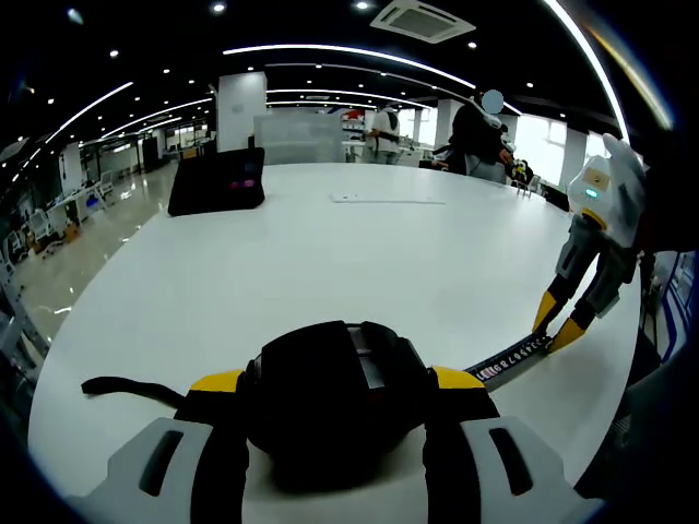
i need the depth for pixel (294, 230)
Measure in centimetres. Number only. 36.5
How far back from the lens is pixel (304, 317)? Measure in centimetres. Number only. 21.0
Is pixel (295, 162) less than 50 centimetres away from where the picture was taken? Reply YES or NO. NO.
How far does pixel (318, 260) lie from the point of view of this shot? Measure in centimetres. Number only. 29.3
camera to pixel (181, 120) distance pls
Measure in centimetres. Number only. 389.2
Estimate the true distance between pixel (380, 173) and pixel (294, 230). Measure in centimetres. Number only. 65.5
